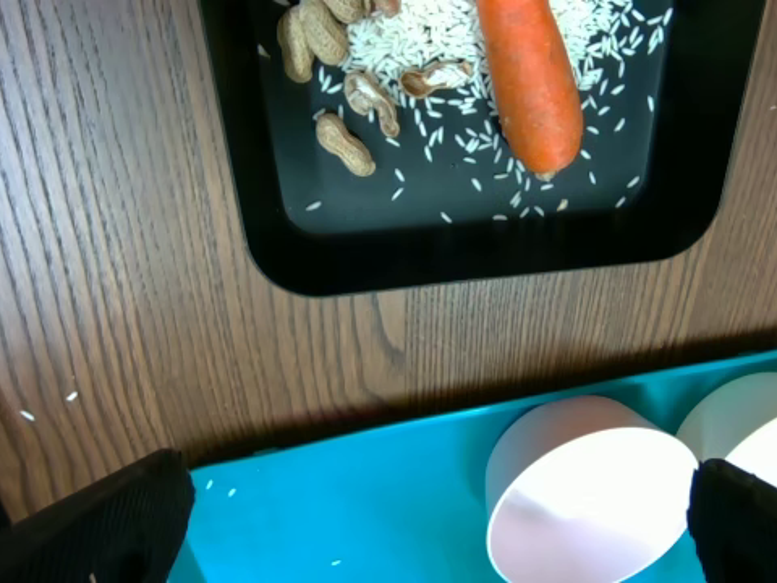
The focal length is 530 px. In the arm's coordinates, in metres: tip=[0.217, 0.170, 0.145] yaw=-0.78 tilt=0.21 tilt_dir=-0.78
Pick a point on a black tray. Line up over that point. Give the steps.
Black tray: at (373, 243)
Where the gripper would land: (367, 220)
Gap right in the image ≈ 0.002 m
Gap up in the image ≈ -0.009 m
Image right, in the arm's axes = (cos(yaw), sin(yaw)) = (cos(-0.78), sin(-0.78)) = (0.711, -0.703)
Image up, in the arm's axes = (-sin(yaw), cos(yaw)) = (0.703, 0.711)
Move = gap right · image right + gap up · image up = 0.002 · (0.711, -0.703) + (-0.009) · (0.703, 0.711) = (-0.005, -0.008) m
Goal = tip + move = (0.217, 0.170) + (-0.005, -0.008) = (0.212, 0.162) m
Distance to move = √((-0.005)² + (-0.008)²) = 0.009 m
Lined up already (within 0.02 m)? 0.009 < 0.02, so yes
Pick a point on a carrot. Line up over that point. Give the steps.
Carrot: at (531, 72)
Where the gripper would land: (367, 220)
Gap right in the image ≈ 0.059 m
Gap up in the image ≈ 0.061 m
Image right, in the arm's axes = (cos(yaw), sin(yaw)) = (cos(-0.78), sin(-0.78)) = (0.711, -0.703)
Image up, in the arm's axes = (-sin(yaw), cos(yaw)) = (0.703, 0.711)
Move = gap right · image right + gap up · image up = 0.059 · (0.711, -0.703) + 0.061 · (0.703, 0.711) = (0.085, 0.002) m
Goal = tip + move = (0.217, 0.170) + (0.085, 0.002) = (0.302, 0.172) m
Distance to move = √(0.085² + 0.002²) = 0.085 m
Lined up already (within 0.02 m)? 0.085 ≥ 0.02, so no
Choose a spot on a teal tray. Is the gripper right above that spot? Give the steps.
Teal tray: at (352, 507)
Where the gripper would land: (367, 220)
Gap right in the image ≈ -0.018 m
Gap up in the image ≈ -0.171 m
Image right, in the arm's axes = (cos(yaw), sin(yaw)) = (cos(-0.78), sin(-0.78)) = (0.711, -0.703)
Image up, in the arm's axes = (-sin(yaw), cos(yaw)) = (0.703, 0.711)
Move = gap right · image right + gap up · image up = -0.018 · (0.711, -0.703) + (-0.171) · (0.703, 0.711) = (-0.133, -0.109) m
Goal = tip + move = (0.217, 0.170) + (-0.133, -0.109) = (0.084, 0.061) m
Distance to move = √((-0.133)² + (-0.109)²) = 0.172 m
Lined up (within 0.02 m)? 0.172 ≥ 0.02, so no
